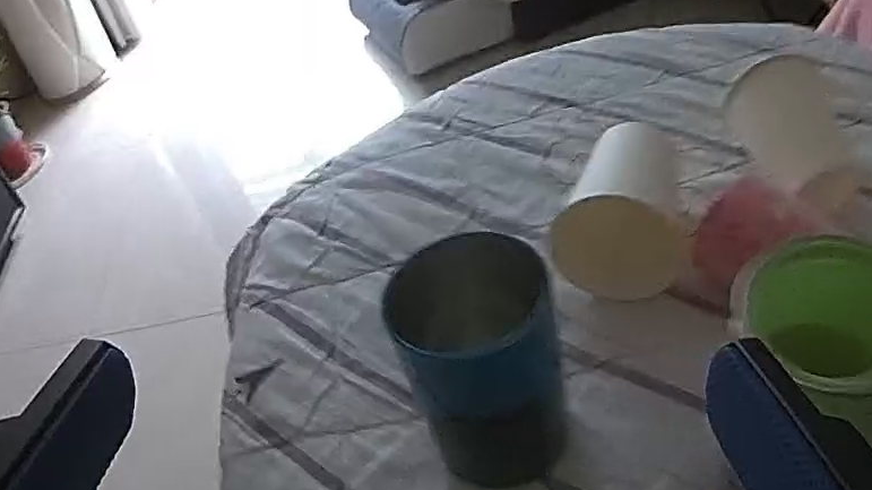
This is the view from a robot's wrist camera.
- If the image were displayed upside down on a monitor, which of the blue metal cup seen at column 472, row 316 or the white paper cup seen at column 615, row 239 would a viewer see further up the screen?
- The blue metal cup.
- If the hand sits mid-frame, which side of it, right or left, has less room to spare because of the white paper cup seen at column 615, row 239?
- Right.
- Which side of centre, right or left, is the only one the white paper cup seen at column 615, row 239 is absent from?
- Left.
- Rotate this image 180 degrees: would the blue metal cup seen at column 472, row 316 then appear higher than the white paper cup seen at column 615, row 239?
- Yes.
